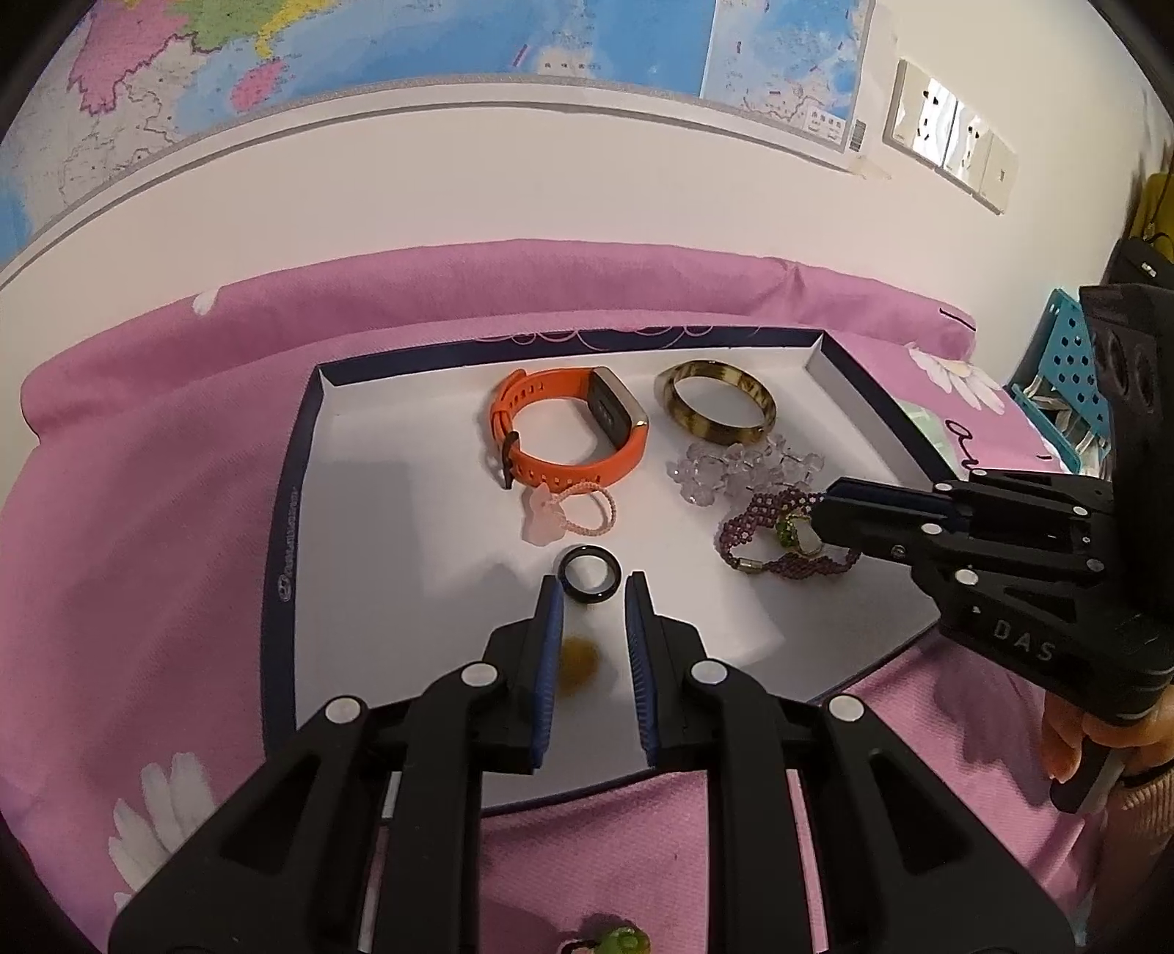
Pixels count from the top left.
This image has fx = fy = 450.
[request] Would the orange watch at (617, 412) make it through a 20 cm-wide passage?
[reply] Yes.
[request] Is the white tray at (409, 555) nearer the camera than the orange watch at (617, 412), or is it the reverse?
[reply] The white tray.
